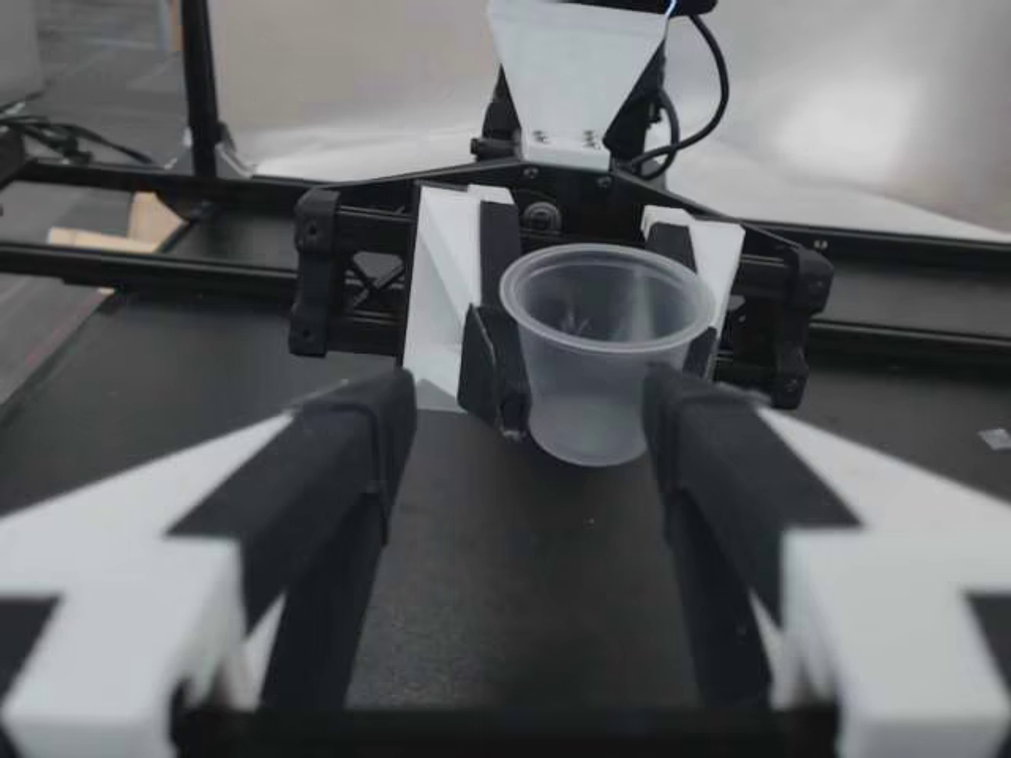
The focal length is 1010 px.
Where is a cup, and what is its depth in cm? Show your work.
Location: (602, 311)
Opposite edges: (535, 439), (632, 249)
Apparent size = sqrt((632 - 535)**2 + (439 - 249)**2) = 213 px
Physical size ~ 5.1 cm
Distance from the camera = focal length * physical size / apparent size = 1010 * 5.1 / 213 = 24.2 cm
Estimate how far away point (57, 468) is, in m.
0.575
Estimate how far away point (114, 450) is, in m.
0.594
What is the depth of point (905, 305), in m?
0.829
